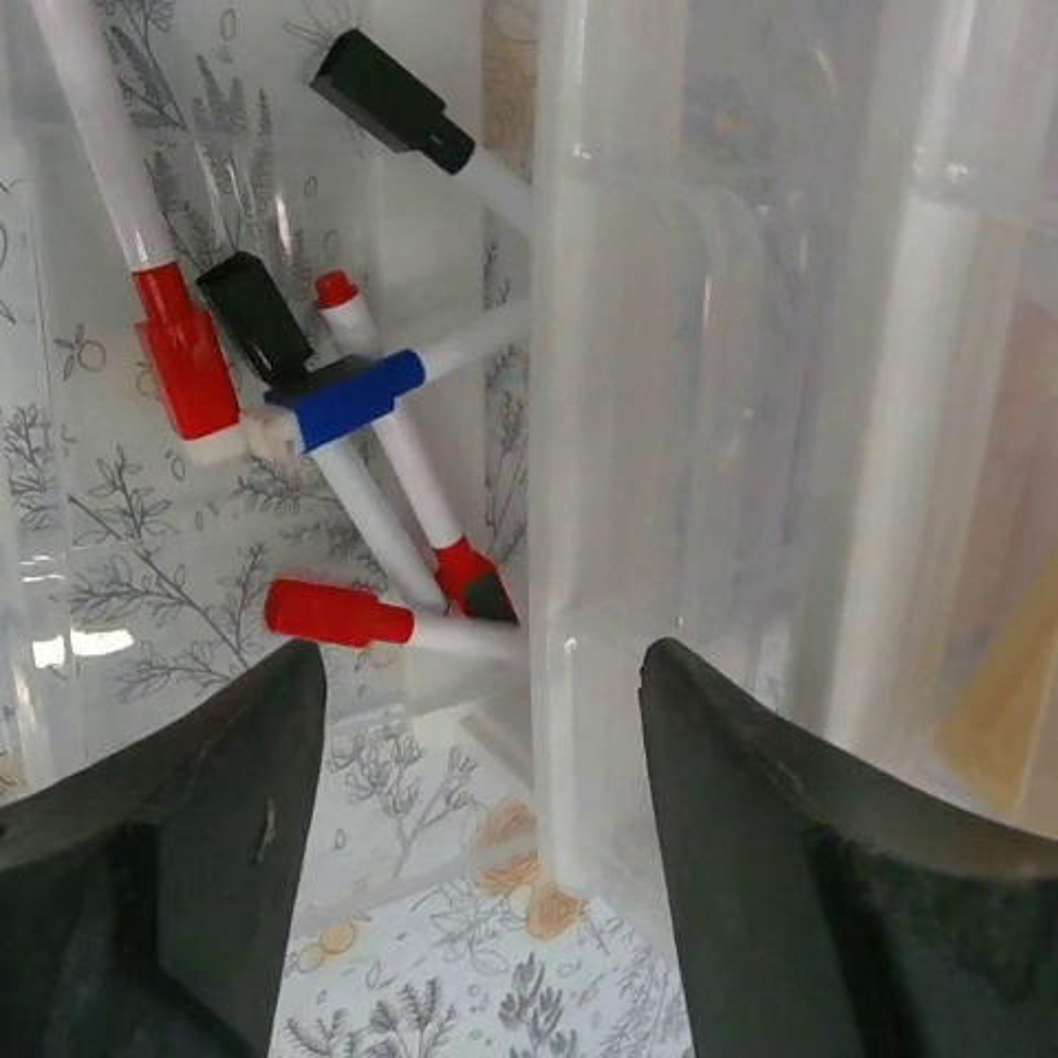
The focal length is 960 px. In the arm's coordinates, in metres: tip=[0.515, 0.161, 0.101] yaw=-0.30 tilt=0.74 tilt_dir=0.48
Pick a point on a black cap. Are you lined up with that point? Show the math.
Black cap: at (369, 87)
Where the gripper would land if lowered straight down: (261, 492)
Offset right in the picture ≈ 0.021 m
Offset up in the picture ≈ 0.086 m
Picture right, in the arm's axes = (cos(yaw), sin(yaw)) = (cos(-0.30), sin(-0.30)) = (0.955, -0.296)
Picture up, in the arm's axes = (-sin(yaw), cos(yaw)) = (0.296, 0.955)
Move = offset right · picture right + offset up · picture up = 0.021 · (0.955, -0.296) + 0.086 · (0.296, 0.955) = (0.046, 0.076) m
Target = tip + move = (0.515, 0.161) + (0.046, 0.076) = (0.561, 0.237) m
Length of the move = √(0.046² + 0.076²) = 0.089 m
Lined up (within 0.02 m)? 0.089 ≥ 0.02, so no
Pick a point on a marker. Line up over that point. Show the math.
Marker: at (336, 616)
Where the gripper would land if lowered straight down: (261, 492)
Offset right in the picture ≈ 0.013 m
Offset up in the picture ≈ -0.033 m
Picture right, in the arm's axes = (cos(yaw), sin(yaw)) = (cos(-0.30), sin(-0.30)) = (0.955, -0.296)
Picture up, in the arm's axes = (-sin(yaw), cos(yaw)) = (0.296, 0.955)
Move = offset right · picture right + offset up · picture up = 0.013 · (0.955, -0.296) + (-0.033) · (0.296, 0.955) = (0.003, -0.035) m
Target = tip + move = (0.515, 0.161) + (0.003, -0.035) = (0.518, 0.126) m
Length of the move = √(0.003² + (-0.035)²) = 0.035 m
Lined up to begin with (within 0.02 m)? 0.035 ≥ 0.02, so no
